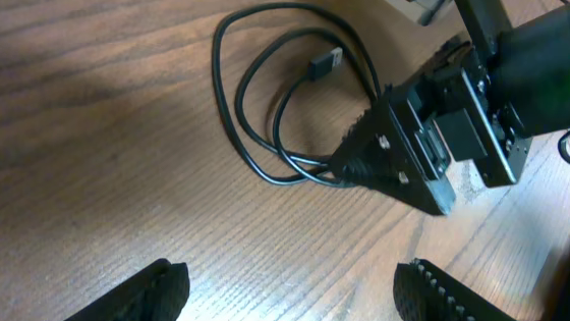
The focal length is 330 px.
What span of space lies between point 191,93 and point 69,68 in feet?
0.210

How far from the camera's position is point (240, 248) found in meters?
0.203

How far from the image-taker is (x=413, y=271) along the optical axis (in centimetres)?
9.5

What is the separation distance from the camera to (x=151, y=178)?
18.7 centimetres

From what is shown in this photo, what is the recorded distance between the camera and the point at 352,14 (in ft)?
0.923

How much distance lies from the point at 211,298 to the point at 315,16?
21.6 centimetres

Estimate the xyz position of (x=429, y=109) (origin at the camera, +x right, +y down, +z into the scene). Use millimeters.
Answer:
(68, -24, 154)

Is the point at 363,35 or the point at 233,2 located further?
the point at 363,35

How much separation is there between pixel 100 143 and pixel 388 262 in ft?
0.697

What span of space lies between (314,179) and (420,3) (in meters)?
0.122

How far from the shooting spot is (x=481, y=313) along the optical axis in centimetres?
6.4

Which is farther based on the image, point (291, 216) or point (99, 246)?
point (291, 216)

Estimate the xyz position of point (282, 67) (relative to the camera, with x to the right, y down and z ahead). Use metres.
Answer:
(-0.002, -0.067, 0.239)

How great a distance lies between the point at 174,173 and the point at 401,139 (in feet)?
0.413

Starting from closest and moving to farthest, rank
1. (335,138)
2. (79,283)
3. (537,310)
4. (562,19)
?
(562,19), (79,283), (335,138), (537,310)

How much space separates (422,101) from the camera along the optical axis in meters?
0.152

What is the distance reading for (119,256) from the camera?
6.81 inches

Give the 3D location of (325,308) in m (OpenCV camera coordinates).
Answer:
(0.027, 0.100, 0.222)

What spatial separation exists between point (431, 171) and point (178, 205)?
136 millimetres

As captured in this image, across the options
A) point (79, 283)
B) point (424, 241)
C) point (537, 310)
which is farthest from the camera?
point (537, 310)

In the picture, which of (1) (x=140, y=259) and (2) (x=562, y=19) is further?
(1) (x=140, y=259)

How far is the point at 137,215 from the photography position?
180 mm

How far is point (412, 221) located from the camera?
27.2 cm
